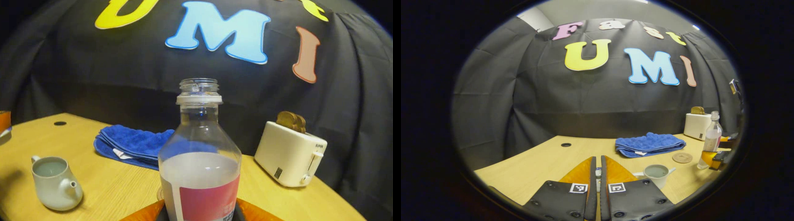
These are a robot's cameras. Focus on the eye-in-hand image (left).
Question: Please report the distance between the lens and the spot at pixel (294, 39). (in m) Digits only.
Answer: 0.484

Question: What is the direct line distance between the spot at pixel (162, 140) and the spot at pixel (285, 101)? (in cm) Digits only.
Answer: 46.3

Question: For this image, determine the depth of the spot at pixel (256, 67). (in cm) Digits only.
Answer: 50.3

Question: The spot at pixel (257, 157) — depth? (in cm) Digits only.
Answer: 46.8

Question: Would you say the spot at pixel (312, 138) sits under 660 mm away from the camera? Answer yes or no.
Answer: yes

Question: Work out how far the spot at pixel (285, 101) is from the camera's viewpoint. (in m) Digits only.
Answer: 0.505

